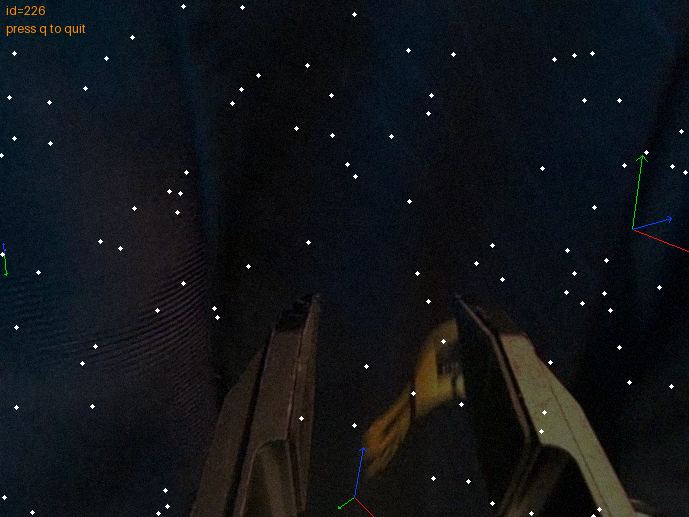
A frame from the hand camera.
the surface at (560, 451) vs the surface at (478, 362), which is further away the surface at (478, 362)
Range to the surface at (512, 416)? 0.073 m
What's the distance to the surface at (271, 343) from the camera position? 0.085 m
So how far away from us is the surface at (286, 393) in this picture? 0.075 m
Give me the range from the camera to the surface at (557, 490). 0.068 m
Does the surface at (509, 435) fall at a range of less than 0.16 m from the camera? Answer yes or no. yes
